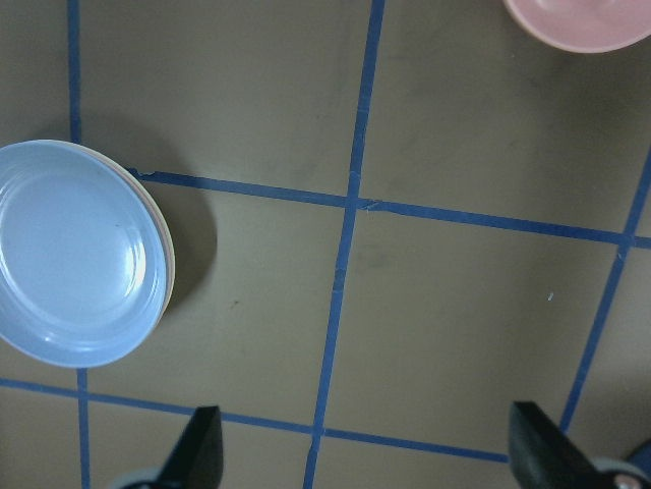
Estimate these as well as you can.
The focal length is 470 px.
The planar move that aligns the end effector with the pale pink plate at 577,25 is 170 mm right and 201 mm up.
Measured sideways from the fingers, the position of the light blue plate at 82,255 is 241 mm left.
The distance between the lens and the light blue plate at 82,255 is 438 mm.
To be level with the pale pink plate at 577,25, the gripper must still advance 201 mm.
